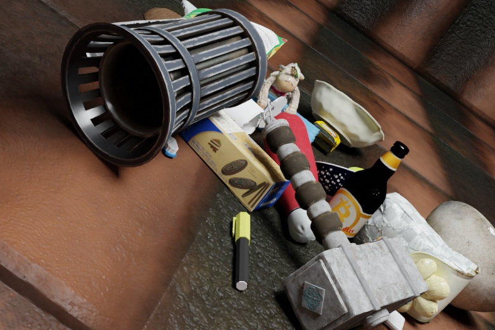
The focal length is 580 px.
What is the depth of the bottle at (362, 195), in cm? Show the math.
Edge pixels: (318, 173), (409, 150)
Real size across the line of sight ≈ 13.3 cm
Apparent size = √((409 - 318)² + (173 - 150)²) = 94 px
Depth = focal length · real size / apparent size = 580 · 13.3 / 94 = 82.1 cm
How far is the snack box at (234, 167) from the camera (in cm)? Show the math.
Edge pixels: (201, 120), (275, 203)
Real size across the line of sight ≈ 16.1 cm
Apparent size = √((275 - 201)² + (203 - 120)²) = 111 px
Depth = focal length · real size / apparent size = 580 · 16.1 / 111 = 84.1 cm
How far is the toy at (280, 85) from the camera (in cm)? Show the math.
Edge pixels: (294, 62), (283, 111)
Real size across the line of sight ≈ 8.8 cm
Apparent size = √((294 - 283)² + (111 - 62)²) = 50 px
Depth = focal length · real size / apparent size = 580 · 8.8 / 50 = 102.1 cm
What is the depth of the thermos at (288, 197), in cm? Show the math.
Edge pixels: (280, 112), (314, 240)
Real size across the line of sight ≈ 19.9 cm
Apparent size = √((314 - 280)² + (240 - 112)²) = 132 px
Depth = focal length · real size / apparent size = 580 · 19.9 / 132 = 87.4 cm
